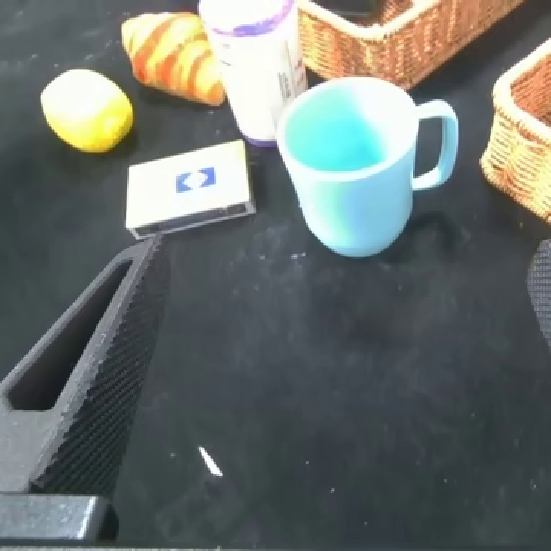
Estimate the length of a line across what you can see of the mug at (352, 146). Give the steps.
Real size ≈ 9.0 cm
Edge pixels: (297, 99), (410, 195)
Size in pixels = √((410 - 297)² + (195 - 99)²) = 148 px
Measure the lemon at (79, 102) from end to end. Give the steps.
Real size ≈ 7.1 cm
Edge pixels: (56, 79), (118, 141)
Size in pixels = √((118 - 56)² + (141 - 79)²) = 88 px
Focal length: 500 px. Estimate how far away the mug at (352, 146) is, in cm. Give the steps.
Distance = focal length × real size / size in pixels = 500 × 9.0 / 148 = 30.4 cm
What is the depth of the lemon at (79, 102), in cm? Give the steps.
Distance = focal length × real size / size in pixels = 500 × 7.1 / 88 = 40.3 cm
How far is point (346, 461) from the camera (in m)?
0.285
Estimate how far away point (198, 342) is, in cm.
33.8
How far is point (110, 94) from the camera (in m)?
0.416
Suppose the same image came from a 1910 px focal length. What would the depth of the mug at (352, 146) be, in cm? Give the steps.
Distance = focal length × real size / size in pixels = 1910 × 9.0 / 148 = 116.1 cm
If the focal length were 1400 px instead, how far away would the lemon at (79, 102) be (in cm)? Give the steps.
Distance = focal length × real size / size in pixels = 1400 × 7.1 / 88 = 113.0 cm
